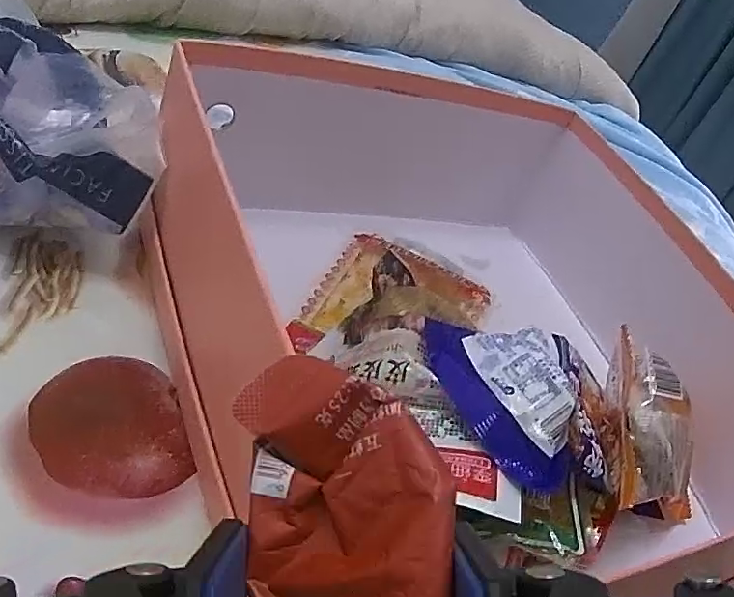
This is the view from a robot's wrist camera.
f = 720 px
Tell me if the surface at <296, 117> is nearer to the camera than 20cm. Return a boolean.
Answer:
false
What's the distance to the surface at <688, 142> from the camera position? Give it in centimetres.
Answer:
218.7cm
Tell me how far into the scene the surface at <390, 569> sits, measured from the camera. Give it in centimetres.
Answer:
12.6cm
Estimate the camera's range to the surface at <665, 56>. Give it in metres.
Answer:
2.224m
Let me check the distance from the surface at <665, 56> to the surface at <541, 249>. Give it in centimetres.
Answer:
205.2cm
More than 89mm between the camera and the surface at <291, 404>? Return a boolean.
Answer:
true
